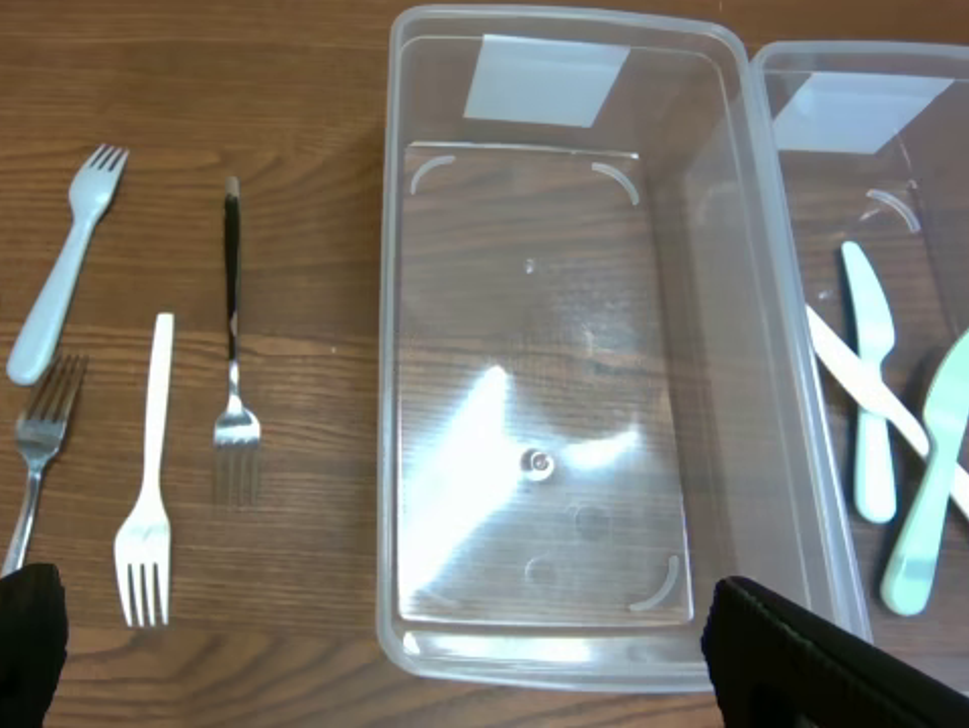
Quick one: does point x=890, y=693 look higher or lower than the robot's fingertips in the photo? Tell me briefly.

In the photo, point x=890, y=693 appears lower than the robot's fingertips.

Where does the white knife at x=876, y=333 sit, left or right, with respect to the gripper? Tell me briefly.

Right, that's it.

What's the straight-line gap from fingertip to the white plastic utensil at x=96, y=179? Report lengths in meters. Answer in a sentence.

The fingertips are 0.379m from the white plastic utensil at x=96, y=179.

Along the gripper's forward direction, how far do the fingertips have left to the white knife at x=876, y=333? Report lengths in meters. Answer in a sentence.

It's 0.289m.

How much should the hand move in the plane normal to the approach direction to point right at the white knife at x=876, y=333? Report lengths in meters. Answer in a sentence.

The in-plane displacement from the gripper axis to the white knife at x=876, y=333 amounts to 0.291m to the right and 0.082m down.

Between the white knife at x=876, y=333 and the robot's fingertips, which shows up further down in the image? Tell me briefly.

The robot's fingertips are further down in the image.

